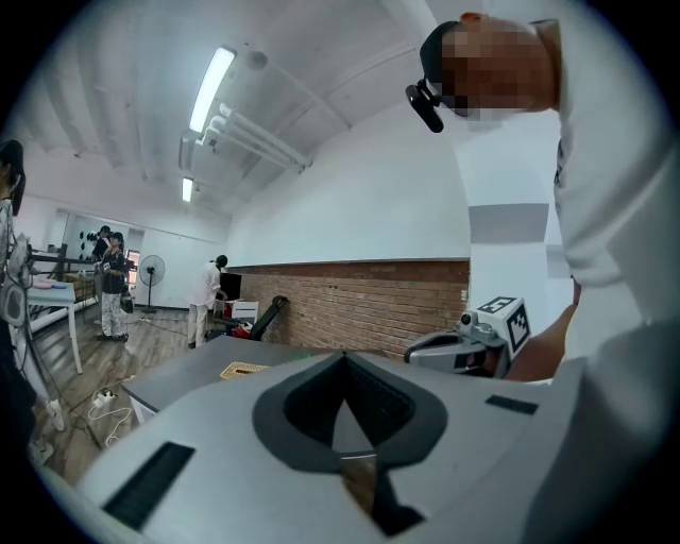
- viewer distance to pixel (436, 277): 1.02 m.
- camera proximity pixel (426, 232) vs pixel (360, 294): Pixel (426, 232).
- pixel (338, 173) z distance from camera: 1.59 m.
